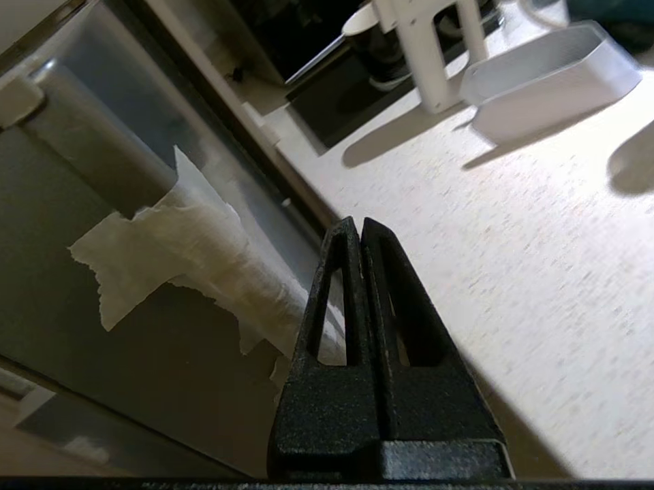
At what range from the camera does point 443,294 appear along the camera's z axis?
1.299ft

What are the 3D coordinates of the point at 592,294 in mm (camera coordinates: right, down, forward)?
(198, 37, 330)

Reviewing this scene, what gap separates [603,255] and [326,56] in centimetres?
64.4

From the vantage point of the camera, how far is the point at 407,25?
0.502 meters

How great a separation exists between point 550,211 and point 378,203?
0.613ft

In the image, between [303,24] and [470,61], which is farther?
[303,24]

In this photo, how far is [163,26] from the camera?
1.997ft

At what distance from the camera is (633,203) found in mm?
361

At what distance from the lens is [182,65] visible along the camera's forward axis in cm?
64.1

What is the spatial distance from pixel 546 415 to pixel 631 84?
342 mm

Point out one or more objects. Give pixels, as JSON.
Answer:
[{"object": "white tray", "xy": [548, 69]}]

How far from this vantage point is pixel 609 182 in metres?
0.384

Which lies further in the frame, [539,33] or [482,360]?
[539,33]

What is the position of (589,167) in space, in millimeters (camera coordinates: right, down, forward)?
(240, -71, 404)

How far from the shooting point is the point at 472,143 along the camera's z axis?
504mm

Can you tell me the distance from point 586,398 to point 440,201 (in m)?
0.239

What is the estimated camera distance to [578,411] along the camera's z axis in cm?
28.7

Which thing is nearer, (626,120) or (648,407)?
(648,407)
